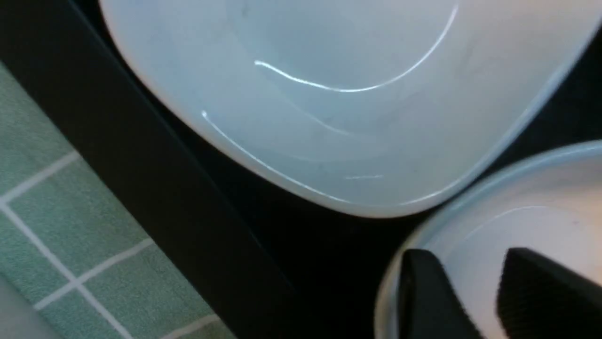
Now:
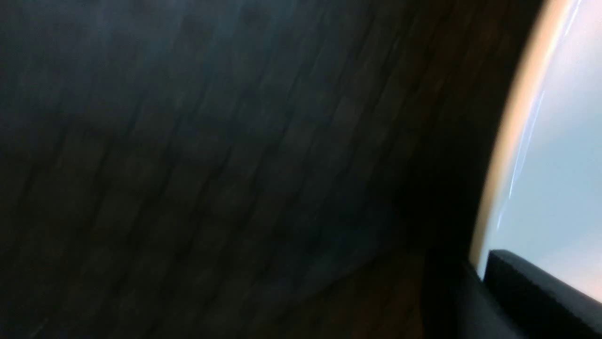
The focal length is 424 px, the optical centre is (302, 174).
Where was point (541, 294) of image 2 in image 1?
on the gripper
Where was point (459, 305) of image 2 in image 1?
on the gripper
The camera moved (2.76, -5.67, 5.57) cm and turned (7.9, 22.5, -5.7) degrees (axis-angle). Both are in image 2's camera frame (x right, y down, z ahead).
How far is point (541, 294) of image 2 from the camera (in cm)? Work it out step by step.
Match in image 1: it moves with the camera, so can't triangulate
Estimated depth ≈ 8.8 cm
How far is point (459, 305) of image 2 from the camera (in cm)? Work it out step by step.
Match in image 1: it moves with the camera, so can't triangulate
Estimated depth ≈ 8.8 cm
